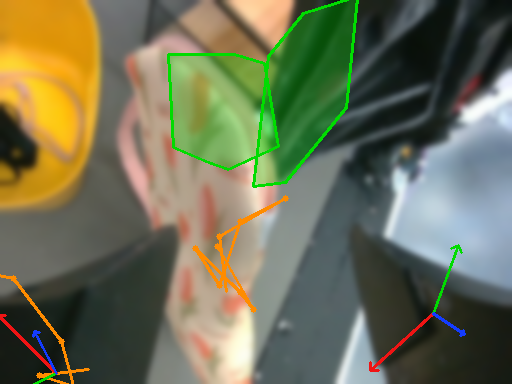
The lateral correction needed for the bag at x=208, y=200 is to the left.
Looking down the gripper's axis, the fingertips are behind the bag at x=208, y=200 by 0.3in.
